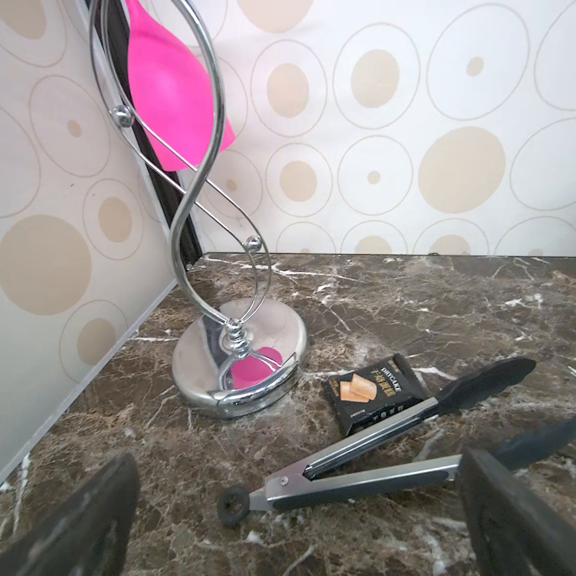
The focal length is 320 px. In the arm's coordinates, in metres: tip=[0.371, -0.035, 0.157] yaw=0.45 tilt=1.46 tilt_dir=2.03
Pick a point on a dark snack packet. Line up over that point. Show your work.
Dark snack packet: pixel (374, 393)
Going straight down, the gripper lands: below the image
Gap right in the image ≈ 0.051 m
Gap up in the image ≈ 0.130 m
Image right, in the arm's axes = (cos(yaw), sin(yaw)) = (cos(0.45), sin(0.45)) = (0.900, 0.435)
Image up, in the arm's axes = (-sin(yaw), cos(yaw)) = (-0.435, 0.900)
Move = gap right × image right + gap up × image up = 0.051 × (0.900, 0.435) + 0.130 × (-0.435, 0.900) = (-0.011, 0.139) m
Target = tip + move = (0.371, -0.035) + (-0.011, 0.139) = (0.360, 0.104) m
Length of the move = √((-0.011)² + 0.139²) = 0.139 m
Lined up before moving (within 0.02 m)? 0.139 ≥ 0.02, so no
